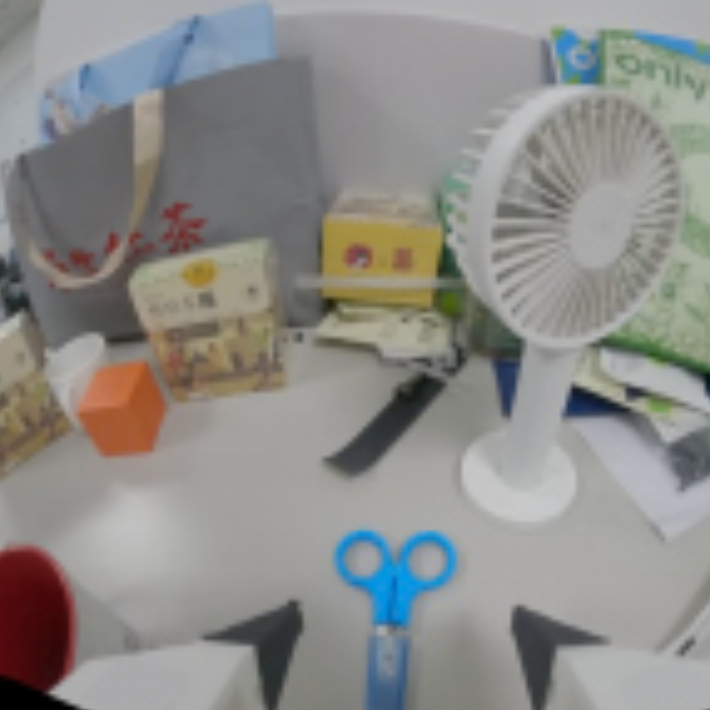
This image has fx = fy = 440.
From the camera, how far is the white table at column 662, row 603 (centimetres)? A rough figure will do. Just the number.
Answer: 15
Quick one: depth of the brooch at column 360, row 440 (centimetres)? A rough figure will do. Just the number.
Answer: No brooch in view
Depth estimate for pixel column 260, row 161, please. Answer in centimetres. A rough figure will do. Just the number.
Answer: 29
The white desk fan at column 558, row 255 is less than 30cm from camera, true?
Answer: Yes
